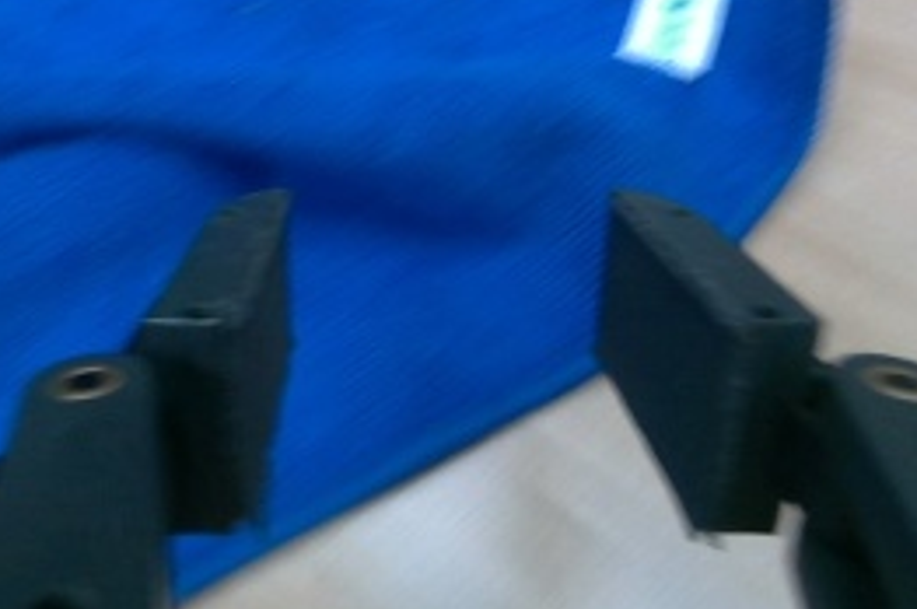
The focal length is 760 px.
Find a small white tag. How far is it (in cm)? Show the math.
Position in the image: (677, 22)
Edge pixels: (631, 8), (718, 37)
Apparent size = √((718 - 631)² + (37 - 8)²) = 92 px
Actual size ≈ 2.4 cm
Depth = focal length × actual size / apparent size = 760 × 2.4 / 92 = 19.8 cm
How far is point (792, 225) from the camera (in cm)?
17.1
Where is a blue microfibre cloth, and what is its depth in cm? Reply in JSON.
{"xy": [99, 22], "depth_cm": 21.3}
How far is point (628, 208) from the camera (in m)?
0.092
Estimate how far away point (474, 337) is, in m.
0.158
